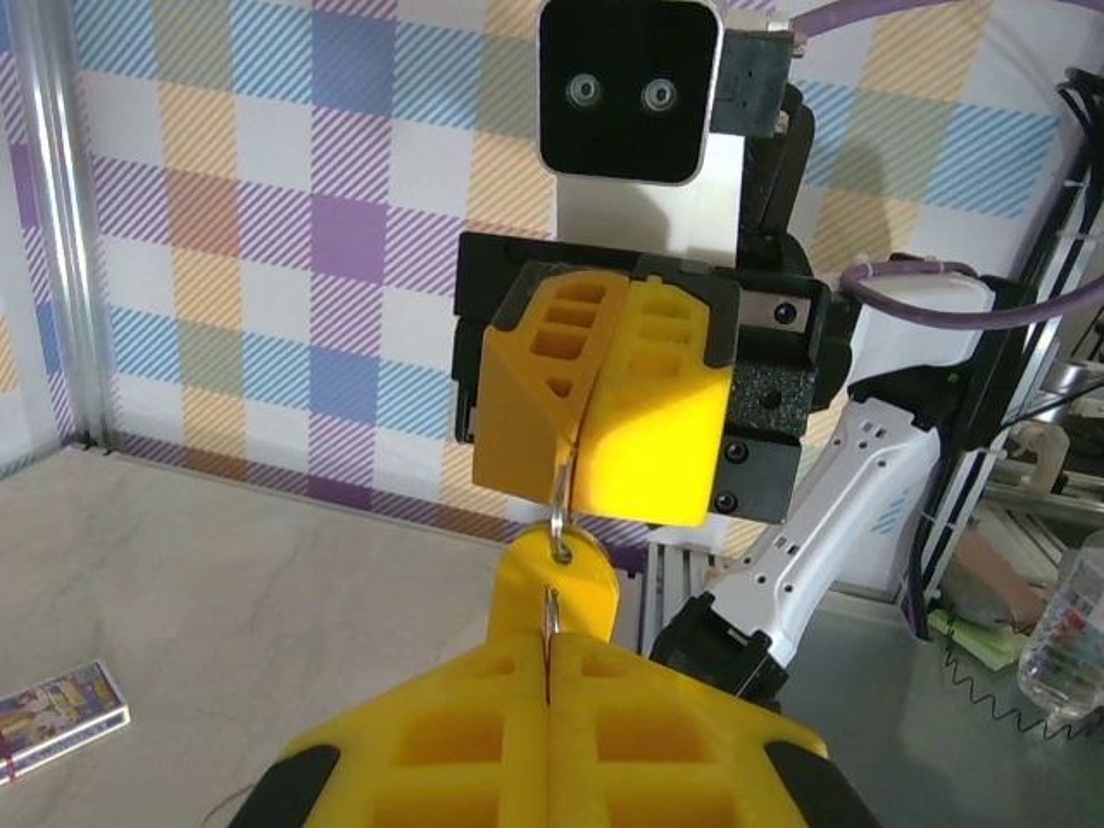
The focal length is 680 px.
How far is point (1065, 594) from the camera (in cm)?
62.9
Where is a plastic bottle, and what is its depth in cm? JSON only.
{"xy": [1063, 656], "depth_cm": 62.6}
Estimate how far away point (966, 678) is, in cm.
66.6
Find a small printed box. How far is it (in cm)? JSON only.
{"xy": [75, 708], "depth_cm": 48.0}
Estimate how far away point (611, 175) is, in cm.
17.1
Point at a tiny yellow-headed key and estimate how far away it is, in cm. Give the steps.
Position in the image: (583, 582)
Edges: (495, 583), (616, 583)
Size in the image = 616 − 495 = 121 px
Real size ≈ 2.0 cm
Depth = focal length × real size / size in the image = 680 × 2.0 / 121 = 11.2 cm
